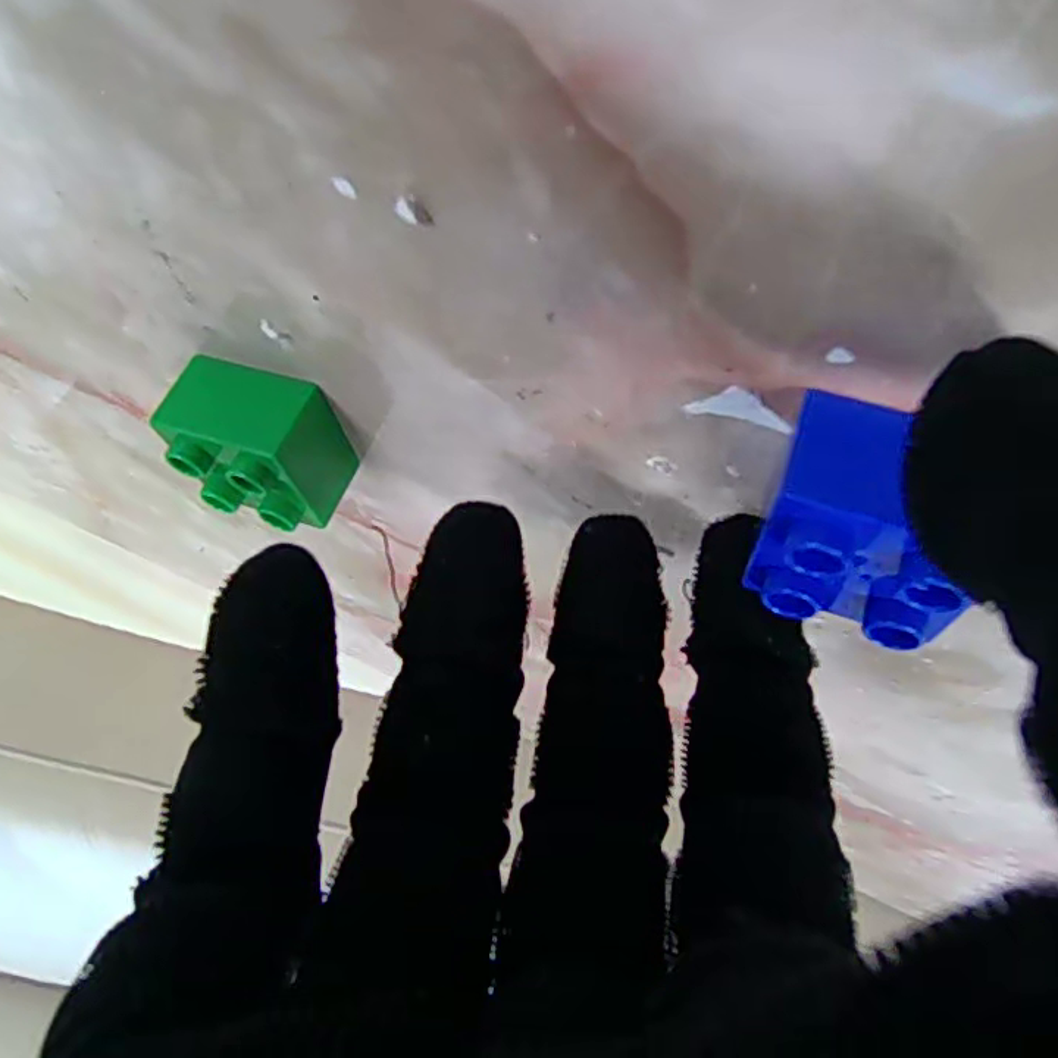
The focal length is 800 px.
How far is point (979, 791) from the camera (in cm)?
24.9
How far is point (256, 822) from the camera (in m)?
0.103
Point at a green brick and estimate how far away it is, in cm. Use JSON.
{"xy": [246, 423], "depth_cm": 16.8}
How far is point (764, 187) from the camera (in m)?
0.093
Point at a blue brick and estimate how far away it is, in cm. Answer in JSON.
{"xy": [839, 563], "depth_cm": 11.6}
